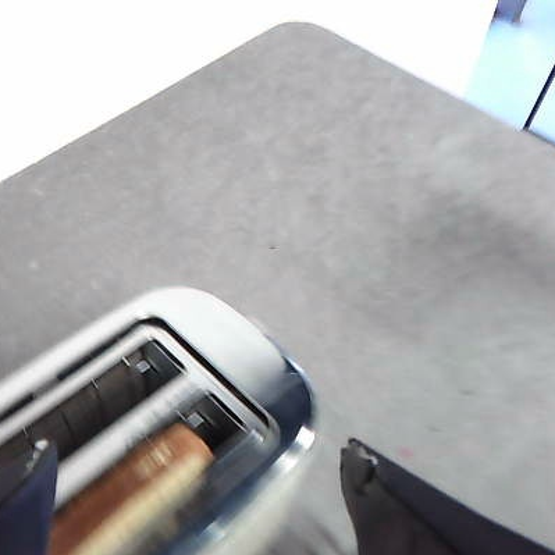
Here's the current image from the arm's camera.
> Counting objects from the left edge of the photo, would the toaster at [259, 362] be counted before the bread at [127, 502]?
no
> Which side should I shove the bread at [127, 502] from, right or left, so it slides out of the frame across the more distant side edge?
left
